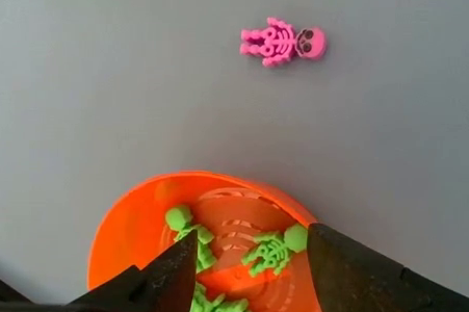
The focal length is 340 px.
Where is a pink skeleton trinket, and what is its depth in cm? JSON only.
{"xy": [283, 43], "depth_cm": 13.6}
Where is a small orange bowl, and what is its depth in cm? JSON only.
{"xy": [128, 225], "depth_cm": 16.2}
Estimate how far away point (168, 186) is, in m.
0.155
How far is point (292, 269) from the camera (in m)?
0.160
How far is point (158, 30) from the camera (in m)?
0.169
